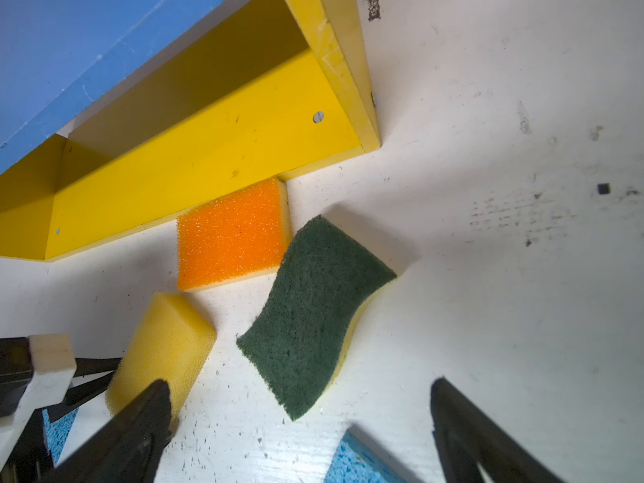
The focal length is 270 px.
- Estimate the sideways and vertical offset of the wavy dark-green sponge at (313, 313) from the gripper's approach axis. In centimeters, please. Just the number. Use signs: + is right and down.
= 0.8, 3.3
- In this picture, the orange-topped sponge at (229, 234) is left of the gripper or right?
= left
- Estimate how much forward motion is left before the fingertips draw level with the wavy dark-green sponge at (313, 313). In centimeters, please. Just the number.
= 7.7
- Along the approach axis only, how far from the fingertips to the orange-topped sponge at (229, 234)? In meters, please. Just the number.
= 0.147
